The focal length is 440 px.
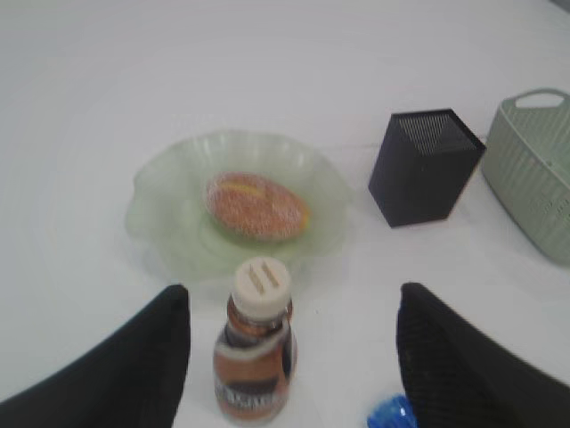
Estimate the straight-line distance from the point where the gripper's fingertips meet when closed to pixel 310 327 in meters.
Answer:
0.287

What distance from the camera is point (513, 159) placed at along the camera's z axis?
1.596 feet

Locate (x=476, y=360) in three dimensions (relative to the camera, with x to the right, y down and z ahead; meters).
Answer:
(0.035, 0.030, 0.081)

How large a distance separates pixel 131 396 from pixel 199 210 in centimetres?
40.0

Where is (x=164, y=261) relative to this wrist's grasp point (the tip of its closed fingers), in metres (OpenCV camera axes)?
(-0.106, 0.022, 0.255)

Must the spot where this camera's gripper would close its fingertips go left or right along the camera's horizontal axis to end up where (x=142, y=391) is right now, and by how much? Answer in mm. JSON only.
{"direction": "left", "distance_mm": 30}

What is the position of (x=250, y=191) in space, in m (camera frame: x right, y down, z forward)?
(-0.034, -0.008, 0.422)

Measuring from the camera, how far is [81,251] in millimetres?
437

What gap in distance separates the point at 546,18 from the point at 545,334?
82.2 cm

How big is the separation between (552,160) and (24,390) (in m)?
0.645

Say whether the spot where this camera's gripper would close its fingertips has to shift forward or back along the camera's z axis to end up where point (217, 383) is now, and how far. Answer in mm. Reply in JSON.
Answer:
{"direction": "forward", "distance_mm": 178}

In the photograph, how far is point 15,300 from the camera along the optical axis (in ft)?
1.291

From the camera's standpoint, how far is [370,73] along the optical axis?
731 mm

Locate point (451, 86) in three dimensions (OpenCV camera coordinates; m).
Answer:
(0.271, -0.184, 0.720)

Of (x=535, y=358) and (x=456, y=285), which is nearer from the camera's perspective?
(x=535, y=358)

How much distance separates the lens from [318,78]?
707mm

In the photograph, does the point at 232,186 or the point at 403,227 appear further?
the point at 403,227

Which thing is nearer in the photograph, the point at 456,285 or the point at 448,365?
the point at 448,365

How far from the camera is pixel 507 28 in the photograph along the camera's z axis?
899 mm

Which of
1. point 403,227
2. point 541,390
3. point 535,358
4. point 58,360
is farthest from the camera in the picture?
point 403,227

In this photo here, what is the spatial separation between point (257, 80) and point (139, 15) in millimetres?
303

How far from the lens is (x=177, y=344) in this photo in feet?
0.349

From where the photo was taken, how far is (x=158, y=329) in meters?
0.093

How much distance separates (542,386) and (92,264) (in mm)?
422

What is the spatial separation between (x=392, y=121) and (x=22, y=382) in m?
0.401

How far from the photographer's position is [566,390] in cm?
7.2

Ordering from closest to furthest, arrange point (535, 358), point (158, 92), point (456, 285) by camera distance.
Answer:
point (535, 358) < point (456, 285) < point (158, 92)
